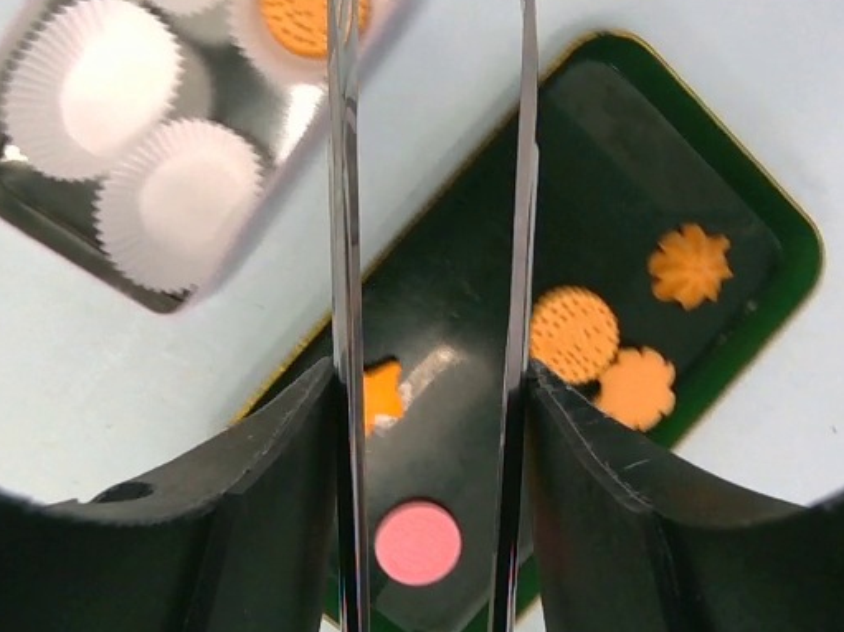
Query: Tell me if the gripper is on the right or left side of the star as shown in the photo.
Result: left
Query: Which direction in the image, down or up, should the star be moved toward the flower?
Result: down
Query: Can you tell me whether moving the gripper 0.2 metres forward would leave its fingertips short of the flower? True or false?
Result: false
Query: Does forward motion of 0.3 metres put the gripper's fingertips on the far side of the point level with the star? True or false?
Result: true
Query: Which way must the flower move, left or right in the image, to line up with the gripper?
Result: left
